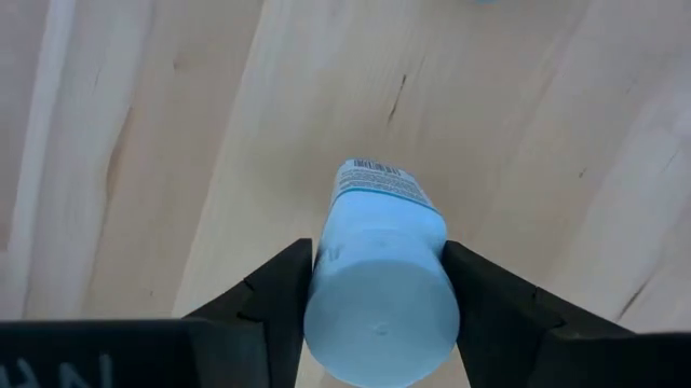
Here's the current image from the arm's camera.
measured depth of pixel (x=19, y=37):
16.5 centimeters
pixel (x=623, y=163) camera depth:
17.6 centimeters
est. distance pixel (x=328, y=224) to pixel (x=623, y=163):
16.3 centimeters
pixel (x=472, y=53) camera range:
16.5 centimeters
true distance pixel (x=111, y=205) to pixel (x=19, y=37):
8.8 centimeters
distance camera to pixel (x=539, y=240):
18.6 centimeters
